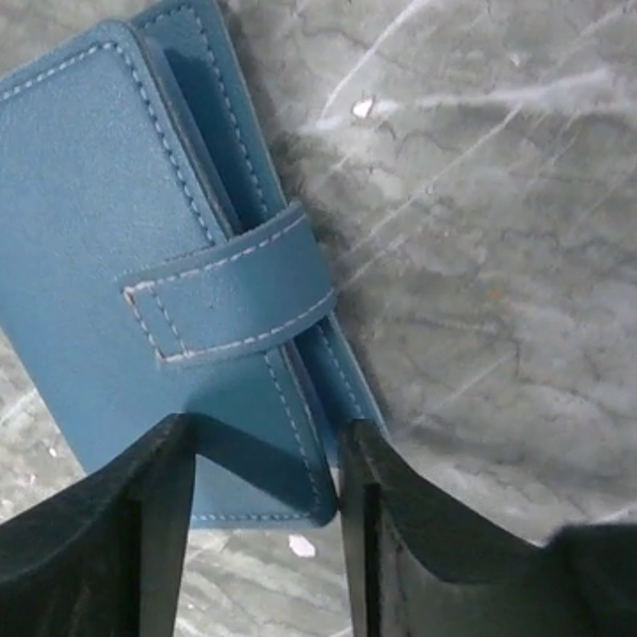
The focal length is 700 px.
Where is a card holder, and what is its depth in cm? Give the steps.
Position in the image: (141, 258)
Edge pixels: (43, 58), (303, 524)
Size in pixels = sqrt((303 - 43)**2 + (524 - 58)**2) = 534 px
Real size ~ 10.4 cm
Distance = focal length * real size / size in pixels = 700 * 10.4 / 534 = 13.6 cm
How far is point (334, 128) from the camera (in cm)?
13.3
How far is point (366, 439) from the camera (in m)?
0.124
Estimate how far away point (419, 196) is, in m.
0.133
